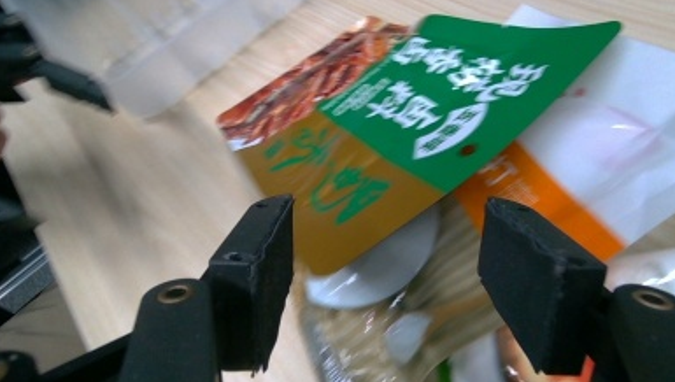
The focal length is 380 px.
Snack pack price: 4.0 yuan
Q: Tell me: pixel (619,293) or pixel (302,258), which is nearer the camera?
A: Pixel (619,293).
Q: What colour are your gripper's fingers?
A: Your gripper's fingers are black.
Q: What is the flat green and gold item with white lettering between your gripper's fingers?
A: It looks like a printed food package or packaging card with a picture of food on it.
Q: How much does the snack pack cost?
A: 4.0 yuan
Q: Judge whether the glossy green-and-gold snack pouch at (400,134) lies more than 9 centimetres away from the camera.
A: Yes.
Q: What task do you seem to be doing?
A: Picking up packaged food items
